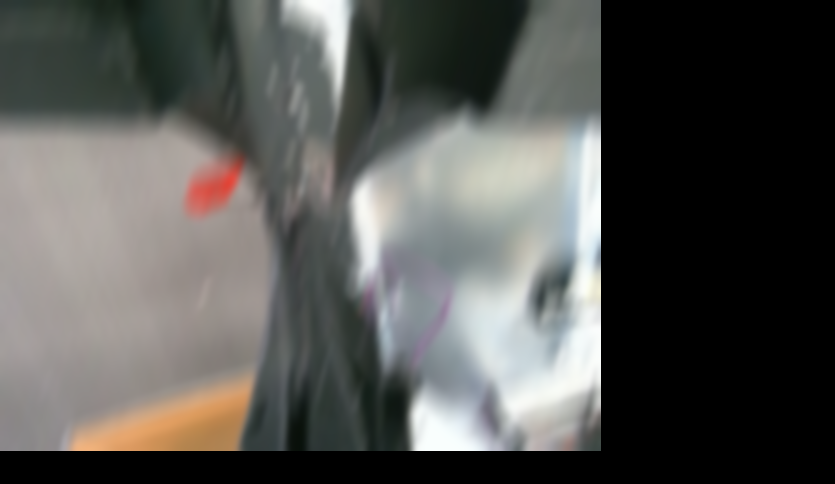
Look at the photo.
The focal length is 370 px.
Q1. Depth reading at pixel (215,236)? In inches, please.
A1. 18.3

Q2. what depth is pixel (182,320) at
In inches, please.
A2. 19.3

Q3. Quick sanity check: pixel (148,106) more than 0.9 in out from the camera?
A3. yep

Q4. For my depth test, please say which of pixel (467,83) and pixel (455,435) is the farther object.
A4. pixel (455,435)

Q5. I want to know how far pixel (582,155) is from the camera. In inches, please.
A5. 21.0

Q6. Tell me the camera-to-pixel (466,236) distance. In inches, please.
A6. 21.1

